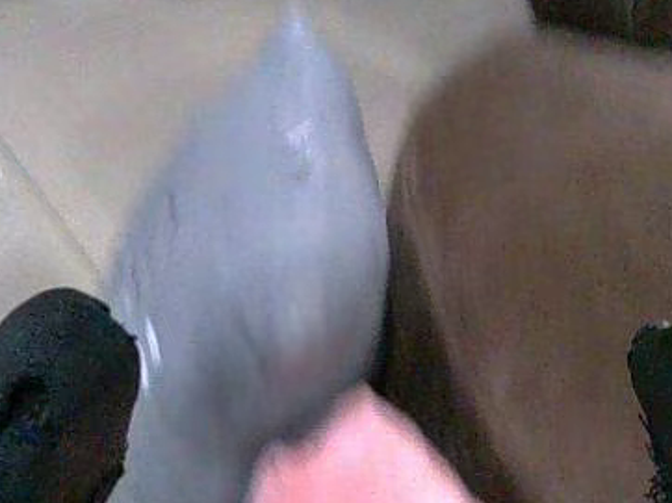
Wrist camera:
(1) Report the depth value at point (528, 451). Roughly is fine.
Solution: 28 centimetres
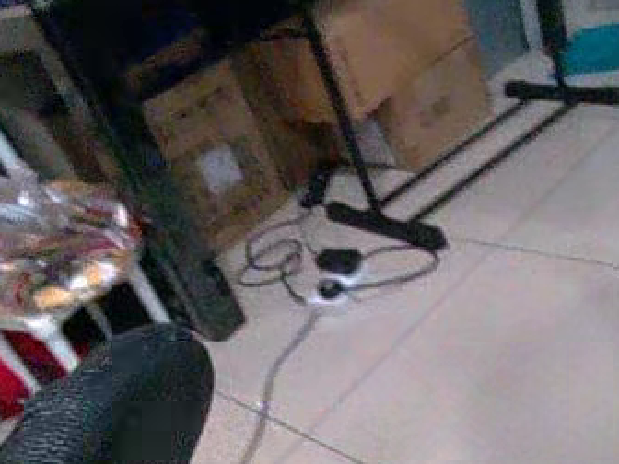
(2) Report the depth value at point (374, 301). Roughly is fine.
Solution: 143 centimetres
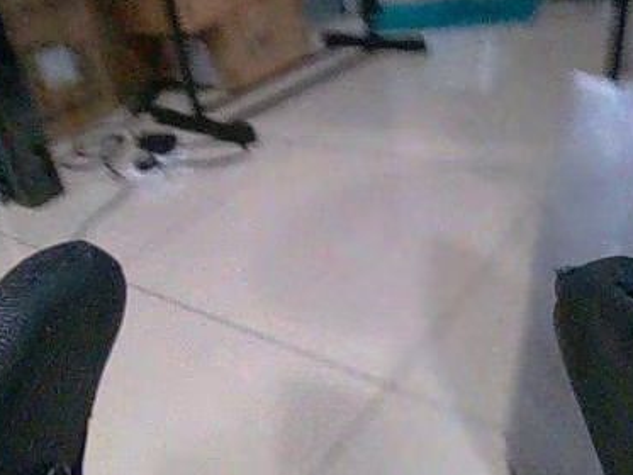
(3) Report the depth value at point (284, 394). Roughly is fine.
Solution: 88 centimetres
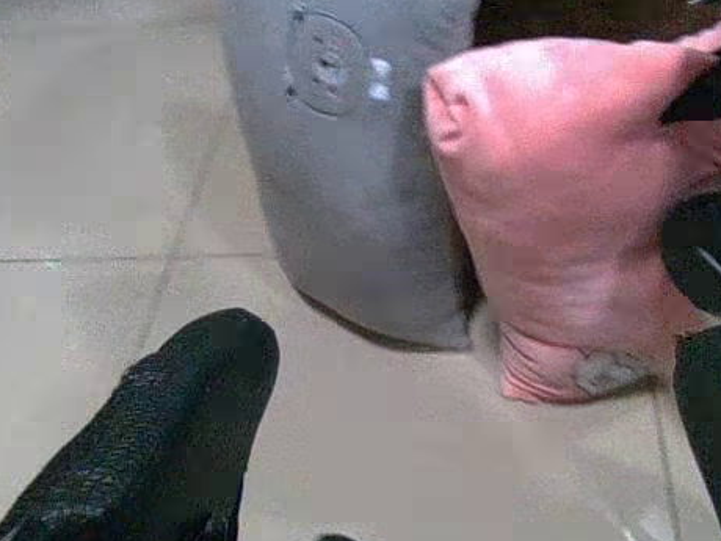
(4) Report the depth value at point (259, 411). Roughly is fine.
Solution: 9 centimetres
